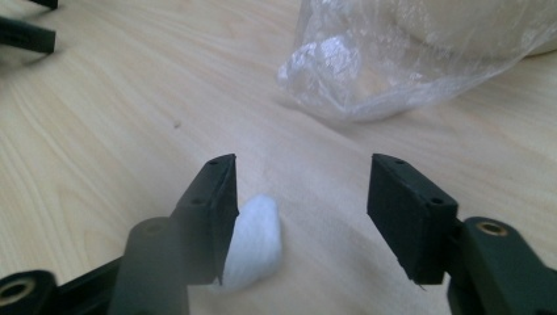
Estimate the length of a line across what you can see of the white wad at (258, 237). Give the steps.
Real size ≈ 4.3 cm
Endpoints: (241, 287), (273, 199)
Apparent size = √((273 − 241)² + (287 − 199)²) = 94 px
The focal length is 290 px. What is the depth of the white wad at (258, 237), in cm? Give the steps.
Distance from the camera = focal length × real size ÷ apparent size = 290 × 4.3 ÷ 94 = 13.3 cm
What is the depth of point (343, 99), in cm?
15.9
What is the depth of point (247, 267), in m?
0.127
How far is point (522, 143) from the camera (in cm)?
14.6
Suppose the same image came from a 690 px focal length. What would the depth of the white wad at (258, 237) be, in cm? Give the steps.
Distance from the camera = focal length × real size ÷ apparent size = 690 × 4.3 ÷ 94 = 31.6 cm
